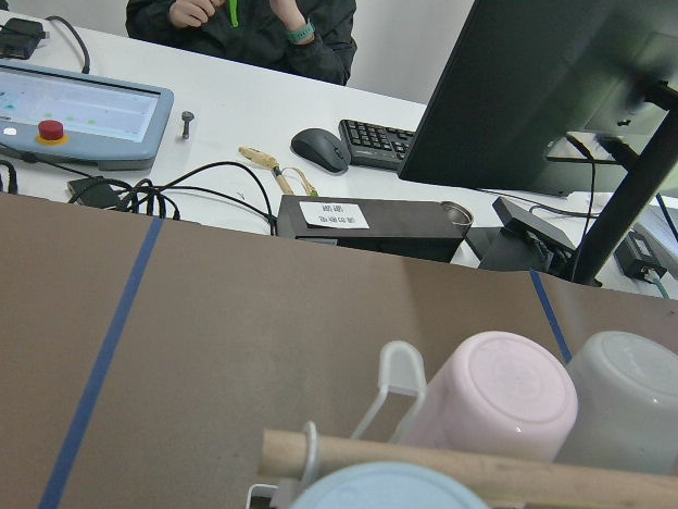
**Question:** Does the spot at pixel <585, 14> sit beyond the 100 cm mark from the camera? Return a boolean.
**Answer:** False

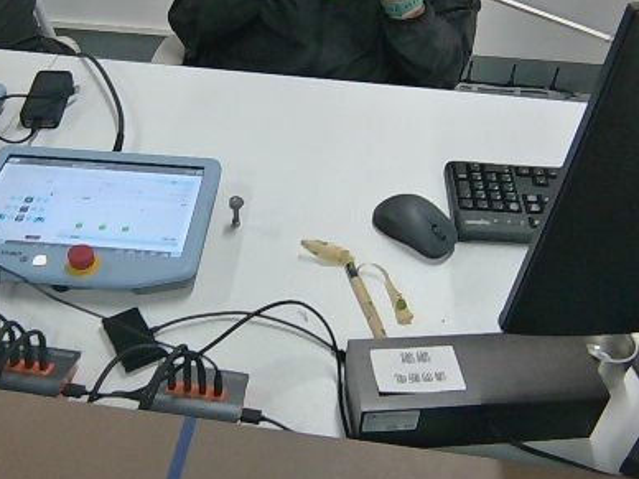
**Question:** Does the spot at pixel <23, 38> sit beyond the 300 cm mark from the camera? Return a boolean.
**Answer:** False

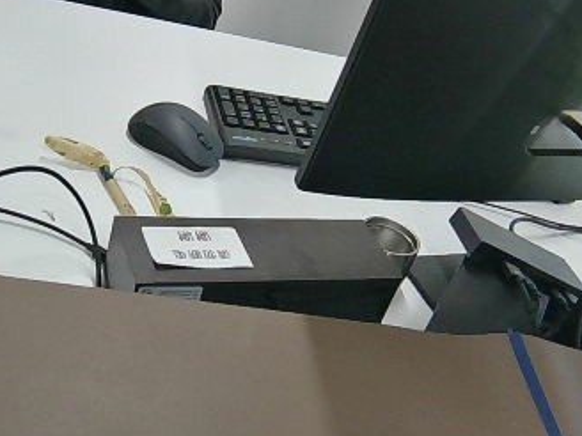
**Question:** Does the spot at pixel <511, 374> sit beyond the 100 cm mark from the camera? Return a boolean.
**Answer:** False

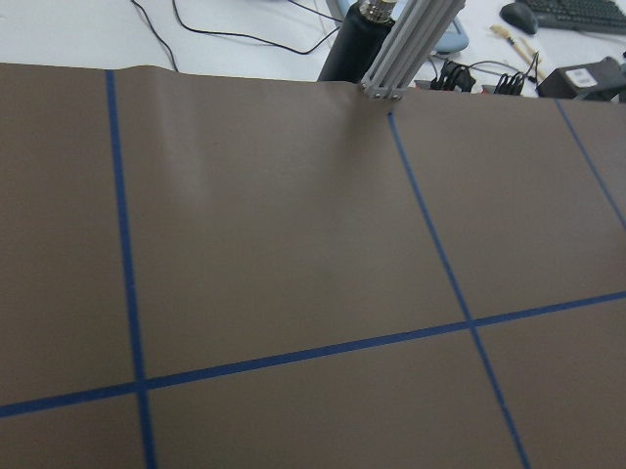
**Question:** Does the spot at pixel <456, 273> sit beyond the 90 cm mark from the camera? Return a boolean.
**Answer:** False

